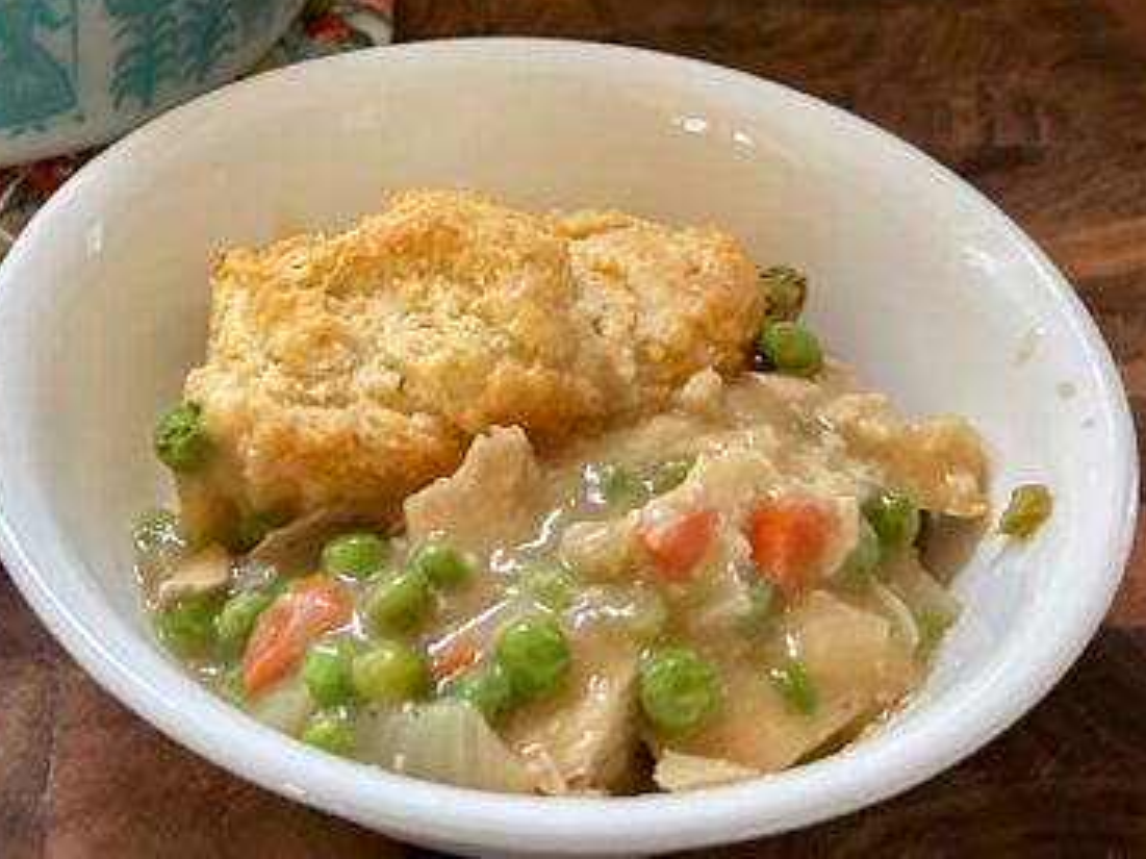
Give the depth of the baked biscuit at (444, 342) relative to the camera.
41.8 centimeters
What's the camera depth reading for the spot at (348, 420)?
41.1 centimeters
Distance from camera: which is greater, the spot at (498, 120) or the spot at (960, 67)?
the spot at (960, 67)
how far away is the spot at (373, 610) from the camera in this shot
39.4 centimeters
